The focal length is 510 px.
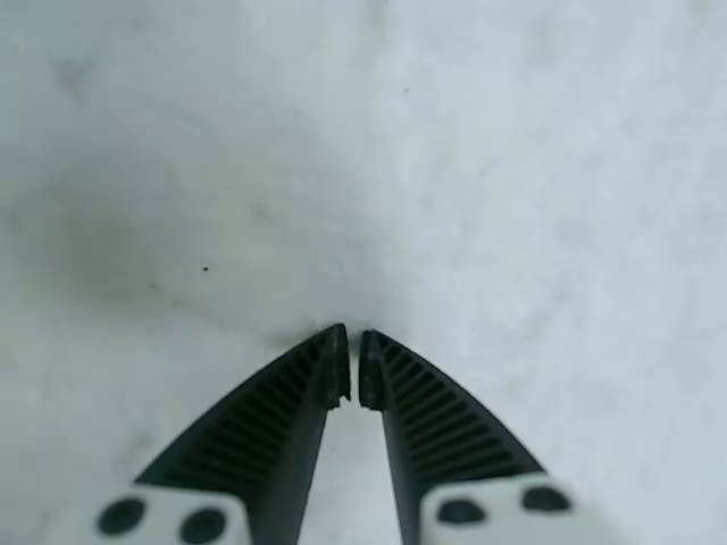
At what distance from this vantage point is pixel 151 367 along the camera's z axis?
0.424 feet

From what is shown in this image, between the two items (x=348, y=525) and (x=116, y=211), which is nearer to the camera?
(x=116, y=211)

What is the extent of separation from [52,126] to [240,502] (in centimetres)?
8.1

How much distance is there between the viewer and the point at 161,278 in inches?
4.60

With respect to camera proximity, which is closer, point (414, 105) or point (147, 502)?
point (147, 502)

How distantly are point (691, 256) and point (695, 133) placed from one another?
2.6cm

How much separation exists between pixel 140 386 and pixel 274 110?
0.08 m

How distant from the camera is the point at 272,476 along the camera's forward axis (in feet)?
0.28

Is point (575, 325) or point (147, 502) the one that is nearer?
point (147, 502)

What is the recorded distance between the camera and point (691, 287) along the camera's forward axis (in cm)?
11.3

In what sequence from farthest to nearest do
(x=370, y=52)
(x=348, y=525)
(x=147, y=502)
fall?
(x=348, y=525) > (x=370, y=52) > (x=147, y=502)

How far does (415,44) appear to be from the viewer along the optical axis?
95 mm

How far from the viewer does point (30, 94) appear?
0.328 ft

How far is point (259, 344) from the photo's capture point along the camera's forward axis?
126 millimetres

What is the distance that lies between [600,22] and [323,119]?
53 millimetres

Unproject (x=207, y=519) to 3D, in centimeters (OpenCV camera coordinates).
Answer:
(-2.4, 3.5, 7.4)

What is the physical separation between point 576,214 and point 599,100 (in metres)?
0.02

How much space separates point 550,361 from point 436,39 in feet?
0.25

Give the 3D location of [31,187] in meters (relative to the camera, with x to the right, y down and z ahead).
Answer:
(-0.072, -0.018, 0.108)

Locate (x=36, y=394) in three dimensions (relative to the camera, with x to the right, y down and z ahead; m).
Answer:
(-0.088, 0.032, 0.134)

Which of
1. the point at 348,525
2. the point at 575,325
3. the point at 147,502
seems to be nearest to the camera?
the point at 147,502

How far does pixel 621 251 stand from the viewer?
0.360 feet

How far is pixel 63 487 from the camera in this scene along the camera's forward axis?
149mm
